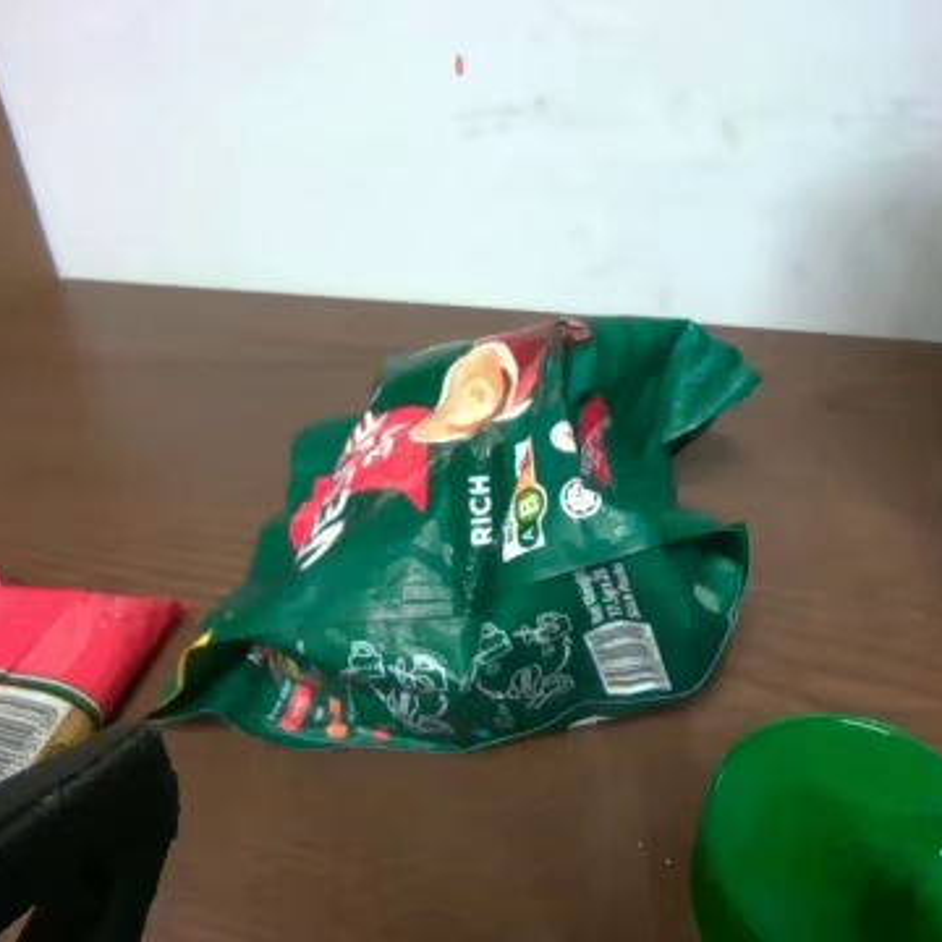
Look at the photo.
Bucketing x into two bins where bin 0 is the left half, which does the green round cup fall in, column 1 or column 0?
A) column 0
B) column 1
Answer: B) column 1
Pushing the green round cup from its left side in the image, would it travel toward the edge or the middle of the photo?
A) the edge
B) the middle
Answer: A) the edge
